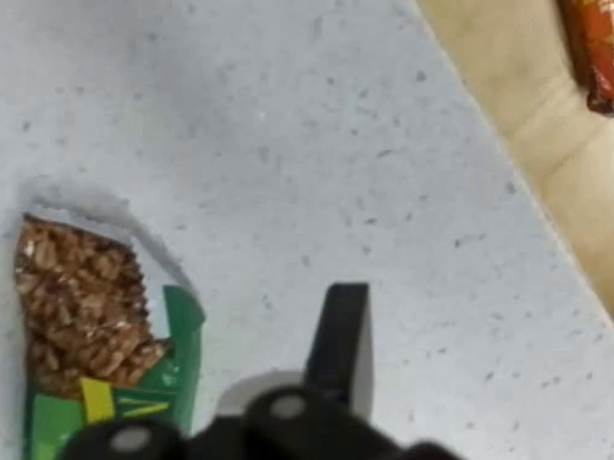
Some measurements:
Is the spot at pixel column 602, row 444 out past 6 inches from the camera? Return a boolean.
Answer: True
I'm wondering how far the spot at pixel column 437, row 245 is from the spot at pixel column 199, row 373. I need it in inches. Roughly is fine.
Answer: 3 inches.
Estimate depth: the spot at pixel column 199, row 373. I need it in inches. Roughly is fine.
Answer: 10 inches.
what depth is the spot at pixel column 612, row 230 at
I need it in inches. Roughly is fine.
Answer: 15 inches.
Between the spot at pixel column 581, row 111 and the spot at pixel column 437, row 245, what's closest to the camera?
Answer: The spot at pixel column 437, row 245.
